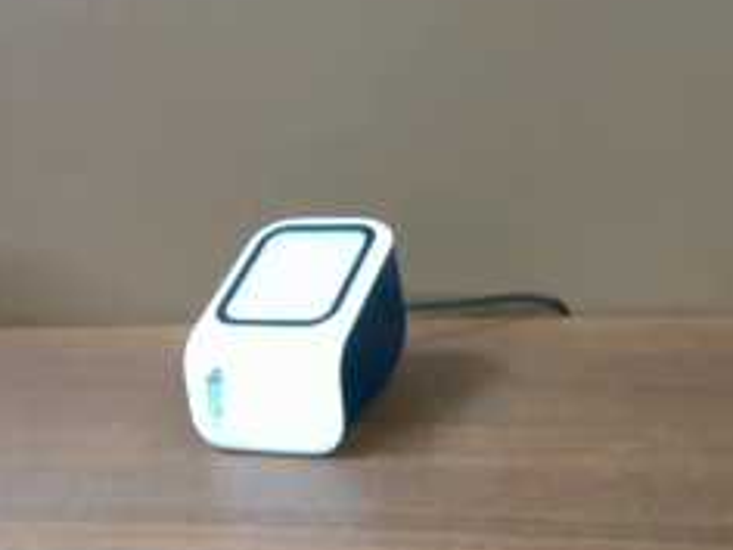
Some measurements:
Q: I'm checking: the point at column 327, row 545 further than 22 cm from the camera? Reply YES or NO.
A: YES
